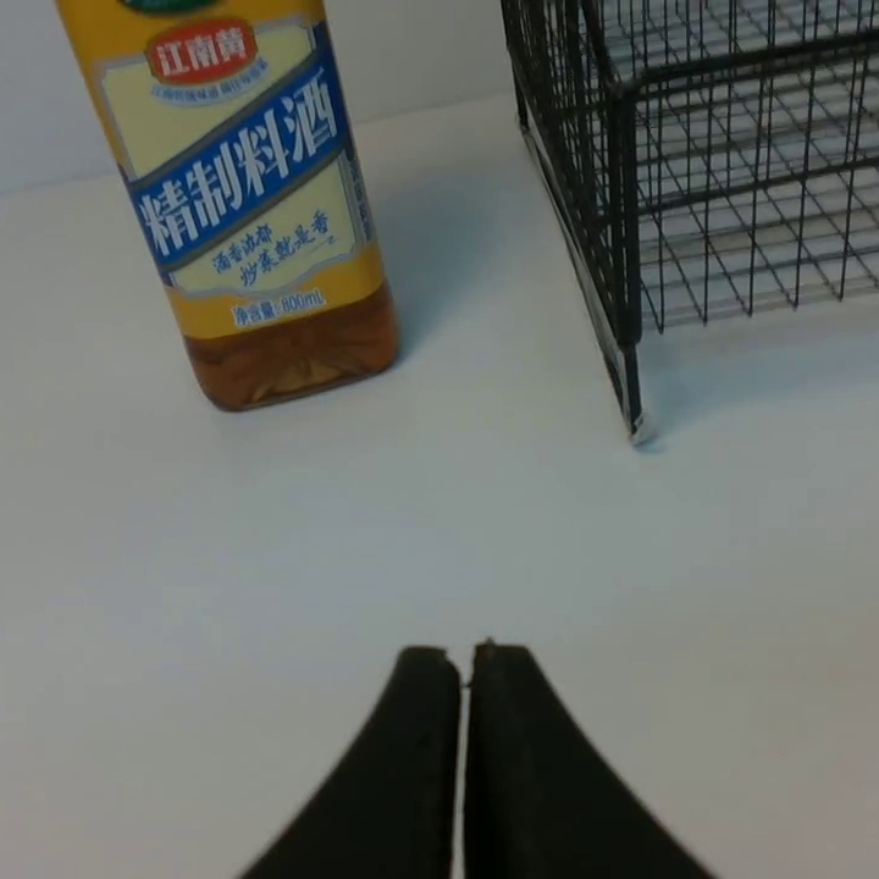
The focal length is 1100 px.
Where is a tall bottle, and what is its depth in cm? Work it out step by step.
Position in the image: (253, 195)
Edge pixels: (133, 209), (357, 158)
Span in pixels = √((357 - 133)² + (209 - 158)²) = 230 px
Physical span ≈ 7.3 cm
Distance from the camera = focal length · physical span / span in pixels = 1100 · 7.3 / 230 = 34.9 cm
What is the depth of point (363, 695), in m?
0.30
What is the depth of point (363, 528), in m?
0.35
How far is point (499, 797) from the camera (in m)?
0.09
